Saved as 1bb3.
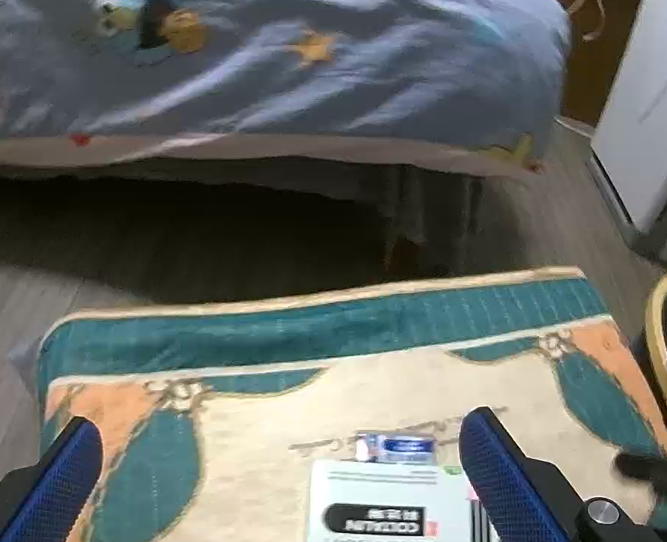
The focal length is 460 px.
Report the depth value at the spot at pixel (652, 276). That's 86.2 centimetres.
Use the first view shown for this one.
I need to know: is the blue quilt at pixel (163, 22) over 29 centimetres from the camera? yes
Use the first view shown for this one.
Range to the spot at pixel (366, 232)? Its depth is about 80.6 centimetres.
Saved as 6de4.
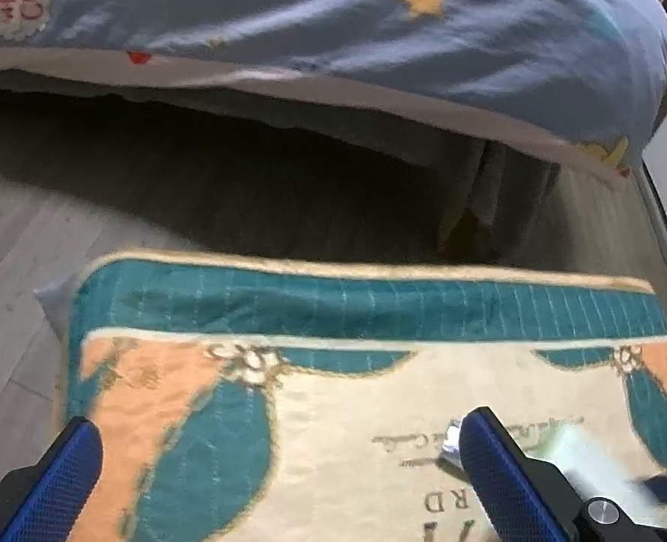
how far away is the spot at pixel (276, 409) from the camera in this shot About 26.7 centimetres from the camera.
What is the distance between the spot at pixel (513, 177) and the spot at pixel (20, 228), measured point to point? About 67.7 centimetres, straight-line.
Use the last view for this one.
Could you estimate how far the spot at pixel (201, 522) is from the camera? Looks like 21.6 centimetres.
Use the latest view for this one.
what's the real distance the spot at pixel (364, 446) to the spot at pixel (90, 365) Straight line: 17.8 centimetres.
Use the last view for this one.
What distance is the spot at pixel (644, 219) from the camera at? About 94.4 centimetres from the camera.
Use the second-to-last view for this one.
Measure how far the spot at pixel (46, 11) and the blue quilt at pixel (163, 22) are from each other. Looks like 18.4 centimetres.
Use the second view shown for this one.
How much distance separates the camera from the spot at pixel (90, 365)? Maybe 25.5 centimetres.
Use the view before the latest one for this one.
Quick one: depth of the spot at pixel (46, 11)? Estimated at 45.1 centimetres.
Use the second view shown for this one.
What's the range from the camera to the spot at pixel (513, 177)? Approximately 52.6 centimetres.
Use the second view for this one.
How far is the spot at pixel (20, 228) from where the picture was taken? 56.1 centimetres from the camera.
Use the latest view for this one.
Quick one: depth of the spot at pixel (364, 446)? Around 26.6 centimetres.
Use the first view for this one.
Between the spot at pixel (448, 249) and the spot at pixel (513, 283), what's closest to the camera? The spot at pixel (513, 283).
